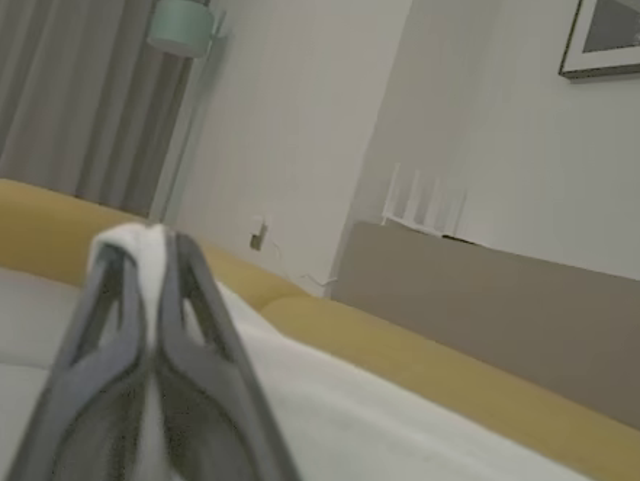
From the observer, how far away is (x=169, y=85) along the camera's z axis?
11.837 feet

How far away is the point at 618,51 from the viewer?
173.7 centimetres

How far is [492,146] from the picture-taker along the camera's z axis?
2.043 meters

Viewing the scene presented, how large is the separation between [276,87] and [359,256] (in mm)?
968

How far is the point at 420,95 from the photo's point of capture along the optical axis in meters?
2.058

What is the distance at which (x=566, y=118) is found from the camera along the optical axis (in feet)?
6.065

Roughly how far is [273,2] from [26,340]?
1859mm

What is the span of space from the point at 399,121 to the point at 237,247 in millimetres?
809

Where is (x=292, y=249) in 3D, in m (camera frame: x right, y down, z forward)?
(-0.089, 0.026, 2.205)

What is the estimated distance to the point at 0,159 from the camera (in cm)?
322.1

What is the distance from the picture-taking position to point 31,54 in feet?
10.625

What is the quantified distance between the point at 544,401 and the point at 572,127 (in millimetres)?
939

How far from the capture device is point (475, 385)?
1.140 m

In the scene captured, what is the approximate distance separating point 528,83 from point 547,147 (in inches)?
8.27

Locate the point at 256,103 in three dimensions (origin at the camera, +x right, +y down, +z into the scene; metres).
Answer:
(-0.245, -0.528, 2.749)

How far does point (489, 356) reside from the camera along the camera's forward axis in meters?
1.478

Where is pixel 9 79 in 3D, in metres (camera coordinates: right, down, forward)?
(-1.493, -0.786, 3.200)
